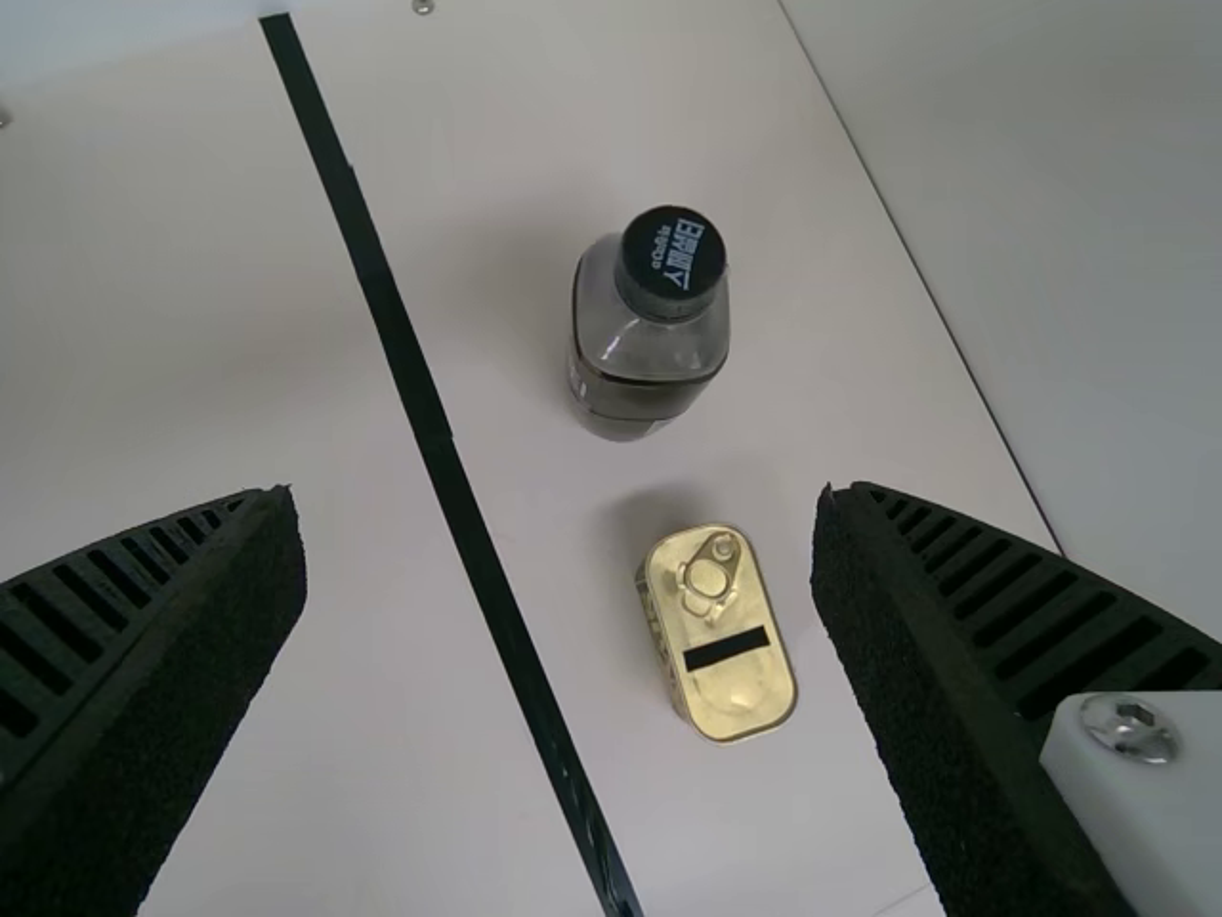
Hey, how wide's the dark bottle? Round it.
The span of the dark bottle from edge to edge is 6 cm.

Ignore everything else; how wide is the can? Round it.
The can measures 6 cm across.

Actual length of the can, please. Round it.
From one end to the other, the can is roughly 10 cm.

The can or the dark bottle: which one is farther away from the camera?
Between the can and the dark bottle, the one lying at greater depth is the can.

